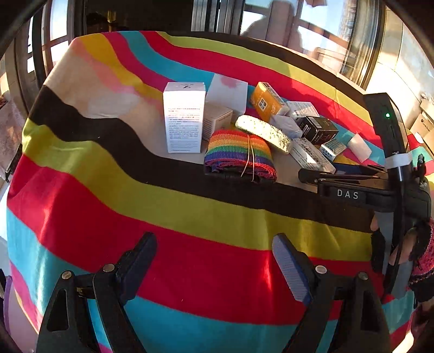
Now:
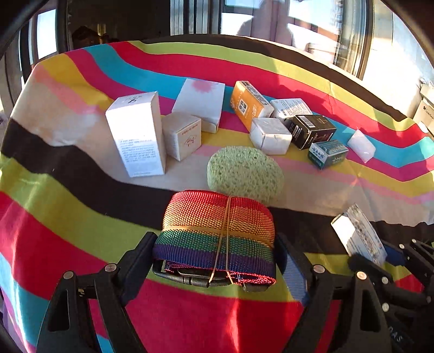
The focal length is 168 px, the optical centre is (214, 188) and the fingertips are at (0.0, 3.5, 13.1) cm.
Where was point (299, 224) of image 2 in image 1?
[310, 201]
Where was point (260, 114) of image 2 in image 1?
[278, 112]
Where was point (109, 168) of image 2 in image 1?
[148, 143]
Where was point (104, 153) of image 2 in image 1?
[145, 129]
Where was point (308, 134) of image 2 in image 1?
[316, 132]
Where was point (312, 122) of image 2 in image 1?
[319, 123]
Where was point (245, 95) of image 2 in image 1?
[266, 95]
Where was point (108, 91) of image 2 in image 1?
[141, 75]
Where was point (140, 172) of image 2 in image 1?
[180, 149]
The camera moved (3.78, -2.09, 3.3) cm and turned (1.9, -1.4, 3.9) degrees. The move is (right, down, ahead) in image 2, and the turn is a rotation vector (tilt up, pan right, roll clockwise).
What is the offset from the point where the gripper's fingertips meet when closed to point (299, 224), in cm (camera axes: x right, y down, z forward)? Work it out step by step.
Match in image 1: (310, 201)
Lens distortion: too large to triangulate
Depth by eye ≈ 14.0 cm
Right of the camera ≈ 8.0 cm
Down from the camera ≈ 3.4 cm
Offset = (right, down, depth) − fingertips = (8.0, 3.4, 14.0) − (0.0, 3.5, 13.1) = (8.0, -0.1, 0.9) cm
Is that point where the fingertips would close? no
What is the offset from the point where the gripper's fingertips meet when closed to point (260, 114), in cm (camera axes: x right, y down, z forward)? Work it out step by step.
Match in image 1: (278, 112)
Lens distortion: too large to triangulate
Depth by eye ≈ 20.0 cm
Right of the camera ≈ 6.1 cm
Down from the camera ≈ -9.7 cm
Offset = (right, down, depth) − fingertips = (6.1, -9.7, 20.0) − (0.0, 3.5, 13.1) = (6.1, -13.2, 6.9) cm
Is that point where the fingertips would close? no
